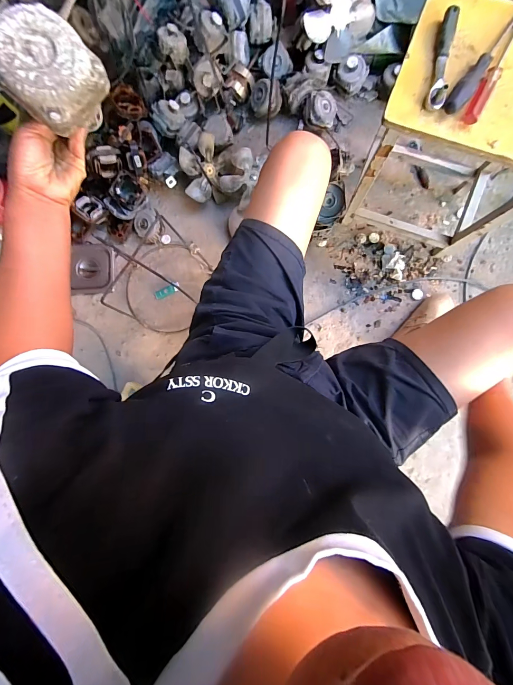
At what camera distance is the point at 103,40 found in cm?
93.2

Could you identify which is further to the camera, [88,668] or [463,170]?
[463,170]

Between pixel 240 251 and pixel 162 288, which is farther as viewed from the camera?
pixel 162 288

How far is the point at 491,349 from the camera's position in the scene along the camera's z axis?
43.0 cm

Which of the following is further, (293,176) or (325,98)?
(325,98)

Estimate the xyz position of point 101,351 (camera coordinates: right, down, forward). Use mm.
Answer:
(-484, 29, 951)

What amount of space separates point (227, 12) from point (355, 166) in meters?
0.526

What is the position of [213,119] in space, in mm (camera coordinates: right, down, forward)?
(-126, -650, 890)

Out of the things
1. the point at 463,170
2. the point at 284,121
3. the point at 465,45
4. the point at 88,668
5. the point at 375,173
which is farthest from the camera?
the point at 284,121

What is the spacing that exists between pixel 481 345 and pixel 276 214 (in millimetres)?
362

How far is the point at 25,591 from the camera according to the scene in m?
0.098

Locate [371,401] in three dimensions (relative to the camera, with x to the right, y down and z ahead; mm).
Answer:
(172, 88, 456)

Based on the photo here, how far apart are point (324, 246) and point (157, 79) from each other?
2.258 ft

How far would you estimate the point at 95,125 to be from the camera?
2.767 feet

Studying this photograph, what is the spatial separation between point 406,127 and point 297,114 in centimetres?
57.2

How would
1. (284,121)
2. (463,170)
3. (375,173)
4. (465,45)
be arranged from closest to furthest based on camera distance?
1. (465,45)
2. (375,173)
3. (463,170)
4. (284,121)

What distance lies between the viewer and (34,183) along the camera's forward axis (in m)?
0.334

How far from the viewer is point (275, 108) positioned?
90.6cm

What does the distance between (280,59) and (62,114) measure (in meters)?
0.874

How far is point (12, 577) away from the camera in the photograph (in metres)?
0.098

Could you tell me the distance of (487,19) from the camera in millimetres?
471

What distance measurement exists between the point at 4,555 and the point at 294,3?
1264 mm

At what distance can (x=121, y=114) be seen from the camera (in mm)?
816
